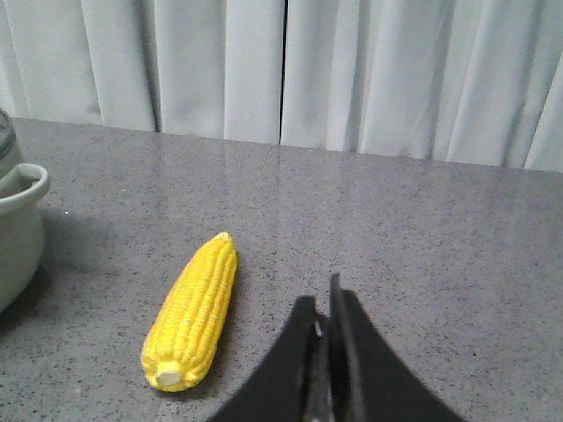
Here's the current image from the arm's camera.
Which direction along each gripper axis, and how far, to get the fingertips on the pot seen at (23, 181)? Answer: Left 23 centimeters; down 6 centimeters; forward 27 centimeters
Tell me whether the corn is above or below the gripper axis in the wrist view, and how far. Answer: Down 15 centimeters
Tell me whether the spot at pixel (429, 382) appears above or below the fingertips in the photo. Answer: Below
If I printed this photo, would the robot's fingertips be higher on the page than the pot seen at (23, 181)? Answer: No
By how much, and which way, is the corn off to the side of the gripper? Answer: Left 10 centimeters
